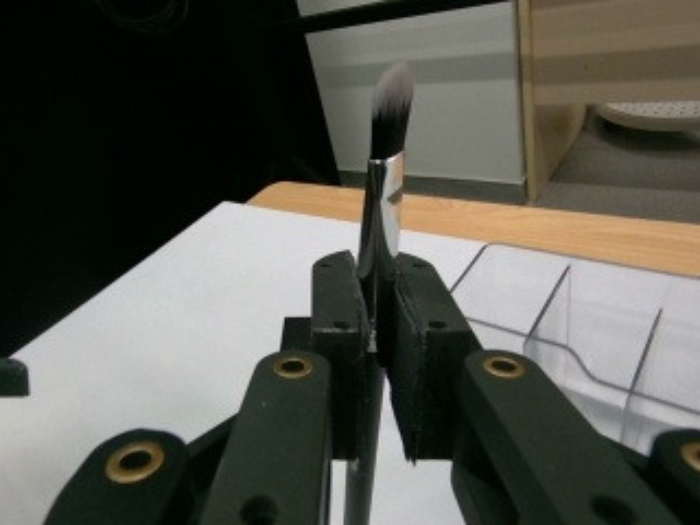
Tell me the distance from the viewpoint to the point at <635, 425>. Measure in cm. Approx. 20.2 centimetres
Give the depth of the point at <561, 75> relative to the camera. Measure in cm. Approx. 132.8 centimetres
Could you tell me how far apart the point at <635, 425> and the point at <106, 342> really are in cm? Approx. 43.6 centimetres
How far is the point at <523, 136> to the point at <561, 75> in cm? Approx. 19.5 centimetres
